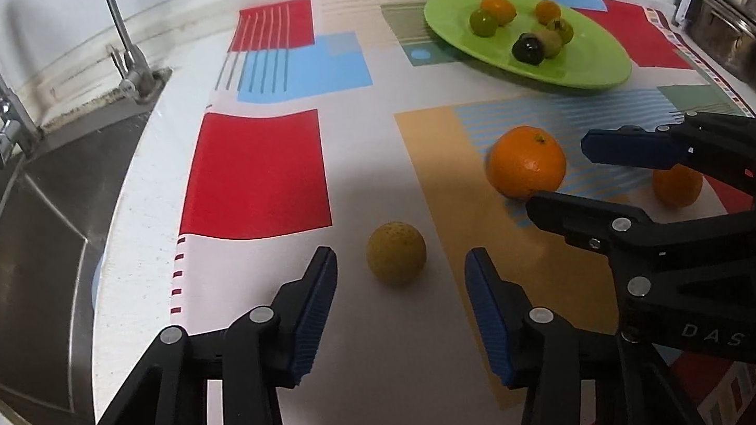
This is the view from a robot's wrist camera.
Input: What gripper opening do I need for the yellowish fruit at (397,253), in mm? Tell me briefly.
Output: Somewhere near 25mm.
Input: Tell me the distance from the viewpoint to the green plate. Measure in mm. Answer in a sentence.
Output: Its depth is about 258mm.
Input: Depth reading at the orange at (527,161), in mm? Answer in a sentence.
Output: That's 146mm.
